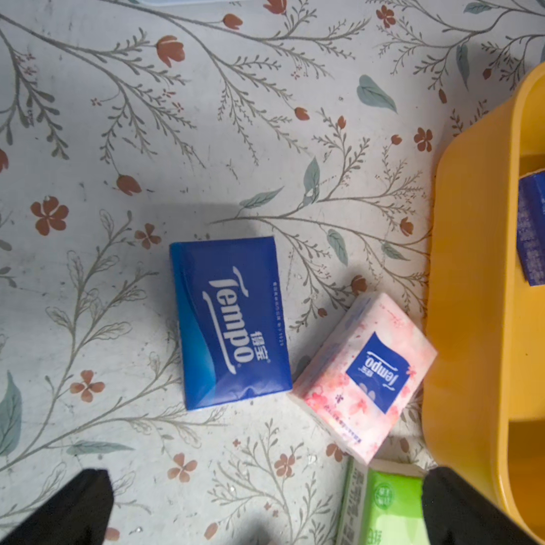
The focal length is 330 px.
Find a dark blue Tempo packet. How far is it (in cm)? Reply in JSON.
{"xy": [237, 367], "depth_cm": 15.7}
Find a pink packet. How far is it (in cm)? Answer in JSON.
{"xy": [362, 377], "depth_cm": 17.6}
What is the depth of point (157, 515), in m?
0.170
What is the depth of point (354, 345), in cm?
17.7
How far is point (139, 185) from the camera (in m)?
0.173
